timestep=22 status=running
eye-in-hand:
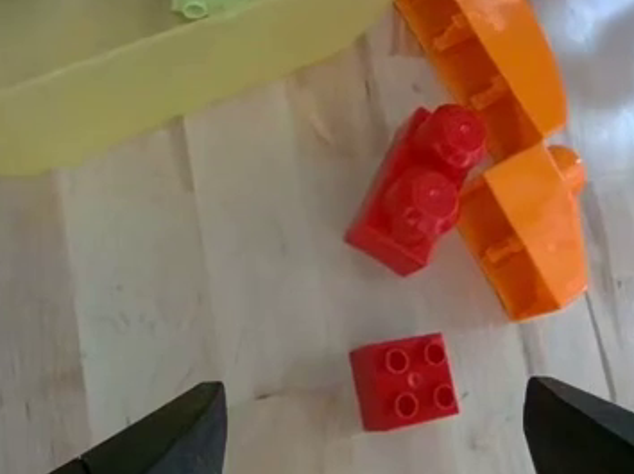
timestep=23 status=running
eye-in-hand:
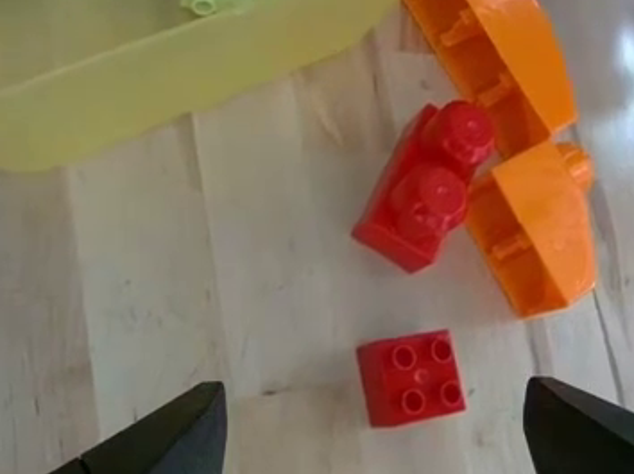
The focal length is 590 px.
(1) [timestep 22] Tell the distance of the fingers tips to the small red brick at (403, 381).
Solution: The Euclidean distance from the gripper fingertips to the small red brick at (403, 381) is 10.4 centimetres.
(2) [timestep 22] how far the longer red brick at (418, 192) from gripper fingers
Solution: From the end effector fingertips to the longer red brick at (418, 192) it is 12.0 centimetres.
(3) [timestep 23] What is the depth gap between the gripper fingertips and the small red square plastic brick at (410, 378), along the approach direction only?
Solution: The forward distance from the fingertips along the approach axis to the small red square plastic brick at (410, 378) is 9.5 centimetres.
